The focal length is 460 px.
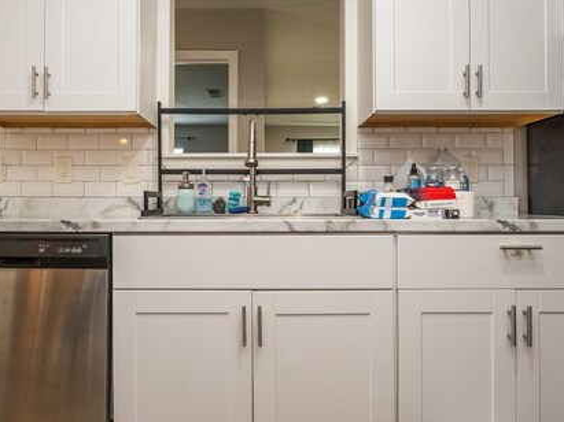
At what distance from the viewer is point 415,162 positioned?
222 cm

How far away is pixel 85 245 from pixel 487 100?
64.3 inches

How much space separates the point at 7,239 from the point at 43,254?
0.13 meters

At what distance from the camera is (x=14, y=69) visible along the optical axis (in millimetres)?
1818

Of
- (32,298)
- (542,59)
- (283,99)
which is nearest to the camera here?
(32,298)

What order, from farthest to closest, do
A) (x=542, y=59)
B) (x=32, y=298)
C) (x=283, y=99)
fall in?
(x=283, y=99)
(x=542, y=59)
(x=32, y=298)

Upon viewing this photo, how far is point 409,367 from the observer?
1.55m

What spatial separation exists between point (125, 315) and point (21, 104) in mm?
1003

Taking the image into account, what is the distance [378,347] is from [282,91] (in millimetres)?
1310

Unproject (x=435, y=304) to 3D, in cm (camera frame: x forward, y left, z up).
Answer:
(156, -50, -31)

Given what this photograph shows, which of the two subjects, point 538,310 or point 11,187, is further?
point 11,187

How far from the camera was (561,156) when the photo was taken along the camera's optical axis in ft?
6.53

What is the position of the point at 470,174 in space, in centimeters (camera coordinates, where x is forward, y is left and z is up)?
(224, -88, 17)

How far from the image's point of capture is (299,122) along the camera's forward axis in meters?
2.24

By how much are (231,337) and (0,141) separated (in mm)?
1548

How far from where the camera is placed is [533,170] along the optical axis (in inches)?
85.6

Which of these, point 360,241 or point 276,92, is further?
point 276,92

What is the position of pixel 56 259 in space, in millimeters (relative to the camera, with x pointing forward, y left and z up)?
(1473, 732, -158)

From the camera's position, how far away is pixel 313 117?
7.29 ft

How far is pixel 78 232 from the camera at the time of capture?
1492 mm

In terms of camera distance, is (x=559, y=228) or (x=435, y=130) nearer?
(x=559, y=228)

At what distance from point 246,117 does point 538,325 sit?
1.49 m

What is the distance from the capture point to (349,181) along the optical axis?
87.9 inches
